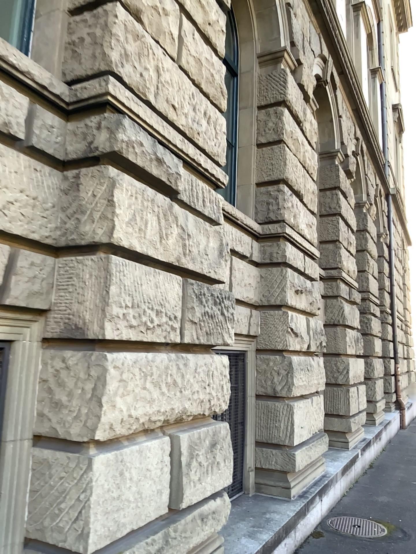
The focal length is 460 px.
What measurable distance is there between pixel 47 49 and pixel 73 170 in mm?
849

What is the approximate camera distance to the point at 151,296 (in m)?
2.75

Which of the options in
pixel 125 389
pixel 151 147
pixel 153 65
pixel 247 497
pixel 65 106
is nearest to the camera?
pixel 125 389

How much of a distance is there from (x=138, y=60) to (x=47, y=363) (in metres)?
1.94

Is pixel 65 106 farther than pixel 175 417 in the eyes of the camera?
No

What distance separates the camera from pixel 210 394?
3.37 meters

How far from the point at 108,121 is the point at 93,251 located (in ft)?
2.39

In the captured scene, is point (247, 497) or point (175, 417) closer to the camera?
point (175, 417)

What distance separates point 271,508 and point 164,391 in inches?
100

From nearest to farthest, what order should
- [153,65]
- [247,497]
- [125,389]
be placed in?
[125,389], [153,65], [247,497]

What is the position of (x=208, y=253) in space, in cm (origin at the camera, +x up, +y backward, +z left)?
(14, -361, -1)

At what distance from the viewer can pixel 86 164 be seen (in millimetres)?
2689

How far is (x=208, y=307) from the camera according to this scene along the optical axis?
133 inches

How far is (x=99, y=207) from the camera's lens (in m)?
2.52

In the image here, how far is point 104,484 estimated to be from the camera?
2283mm

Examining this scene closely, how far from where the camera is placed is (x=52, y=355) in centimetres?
245

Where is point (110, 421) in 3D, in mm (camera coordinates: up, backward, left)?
(-766, -2350, 490)

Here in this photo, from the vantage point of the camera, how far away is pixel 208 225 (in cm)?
367

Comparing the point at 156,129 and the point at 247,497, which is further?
the point at 247,497

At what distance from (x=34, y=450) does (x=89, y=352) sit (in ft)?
1.86

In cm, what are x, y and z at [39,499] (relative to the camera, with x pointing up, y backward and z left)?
(-115, -232, 84)

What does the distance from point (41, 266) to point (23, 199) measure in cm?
36

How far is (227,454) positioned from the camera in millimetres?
3465
